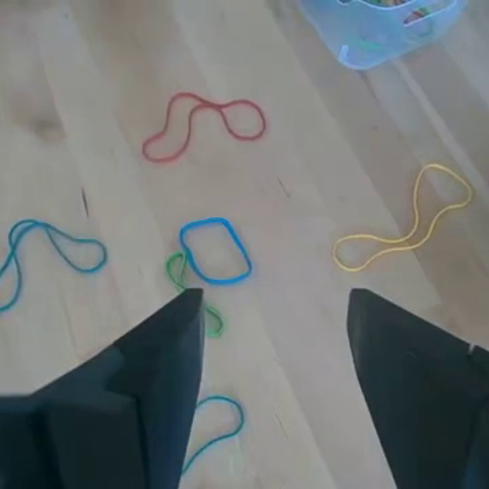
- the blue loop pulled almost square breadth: 47 mm
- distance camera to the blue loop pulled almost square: 376 mm
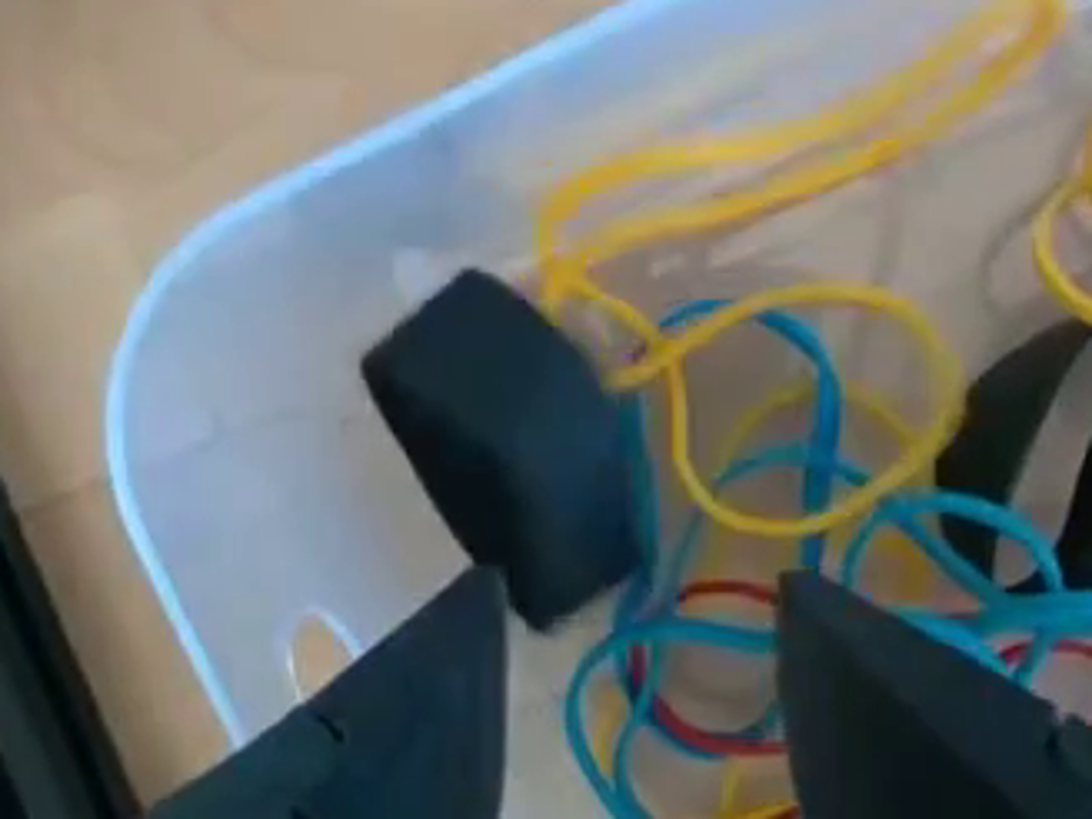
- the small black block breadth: 31 mm
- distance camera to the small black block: 153 mm
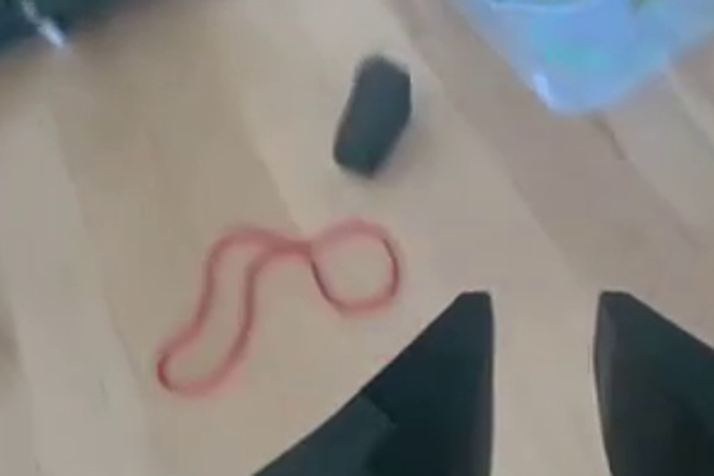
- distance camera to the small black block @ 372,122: 369 mm
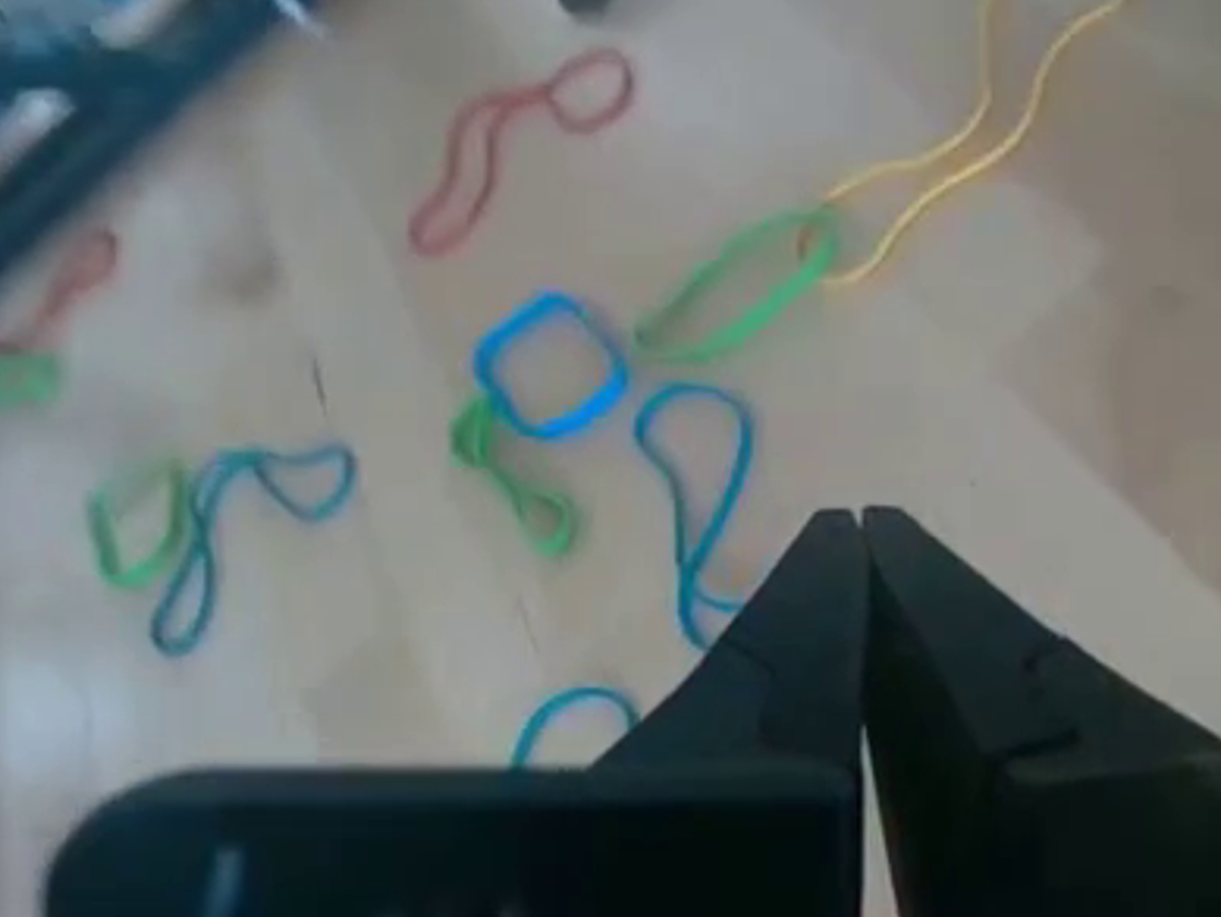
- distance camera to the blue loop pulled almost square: 369 mm
